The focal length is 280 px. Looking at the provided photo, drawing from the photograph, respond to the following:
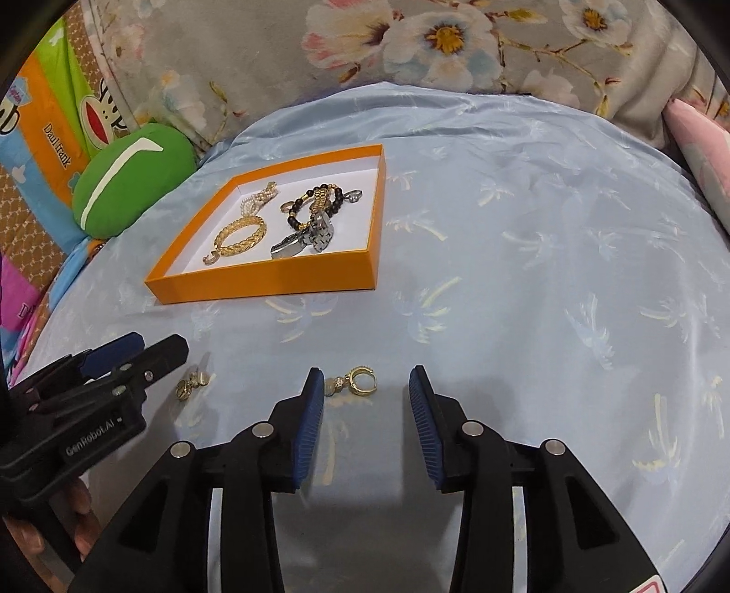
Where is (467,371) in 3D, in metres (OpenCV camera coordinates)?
(0.050, 0.032, 0.131)

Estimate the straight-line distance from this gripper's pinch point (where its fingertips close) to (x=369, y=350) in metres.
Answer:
0.025

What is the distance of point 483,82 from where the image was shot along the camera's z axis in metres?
0.375

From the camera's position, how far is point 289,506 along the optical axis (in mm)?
100

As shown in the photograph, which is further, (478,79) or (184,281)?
(478,79)

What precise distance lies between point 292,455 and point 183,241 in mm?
269

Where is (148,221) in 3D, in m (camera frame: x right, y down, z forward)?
(-0.413, -0.162, 0.398)

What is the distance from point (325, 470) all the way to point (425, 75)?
1.932ft

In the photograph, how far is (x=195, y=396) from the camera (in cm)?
14.8

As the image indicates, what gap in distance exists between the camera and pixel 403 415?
123 millimetres

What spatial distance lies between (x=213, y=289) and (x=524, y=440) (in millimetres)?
221

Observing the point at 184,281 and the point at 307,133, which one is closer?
the point at 184,281

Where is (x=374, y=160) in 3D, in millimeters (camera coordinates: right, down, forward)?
(9, -172, 300)

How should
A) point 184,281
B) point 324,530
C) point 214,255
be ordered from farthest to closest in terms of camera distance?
1. point 214,255
2. point 184,281
3. point 324,530

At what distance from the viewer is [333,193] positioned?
281 millimetres

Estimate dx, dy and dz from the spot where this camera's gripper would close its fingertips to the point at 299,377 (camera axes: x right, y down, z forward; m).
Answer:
(-0.038, 0.002, 0.017)

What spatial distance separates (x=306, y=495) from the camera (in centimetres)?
10.4

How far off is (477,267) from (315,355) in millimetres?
117

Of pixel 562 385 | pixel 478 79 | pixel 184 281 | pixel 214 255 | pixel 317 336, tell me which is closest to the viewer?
pixel 562 385

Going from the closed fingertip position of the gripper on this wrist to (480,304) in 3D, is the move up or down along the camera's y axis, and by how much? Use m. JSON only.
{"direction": "up", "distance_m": 0.037}

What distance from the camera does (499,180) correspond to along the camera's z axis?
0.248 meters

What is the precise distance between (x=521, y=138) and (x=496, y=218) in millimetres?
217

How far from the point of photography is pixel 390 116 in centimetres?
37.5

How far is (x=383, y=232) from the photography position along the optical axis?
0.720 ft

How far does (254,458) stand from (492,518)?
0.061 m

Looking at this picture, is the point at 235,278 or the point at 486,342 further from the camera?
the point at 235,278

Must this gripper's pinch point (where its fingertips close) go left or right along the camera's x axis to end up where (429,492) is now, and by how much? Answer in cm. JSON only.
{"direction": "right", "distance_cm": 2.5}
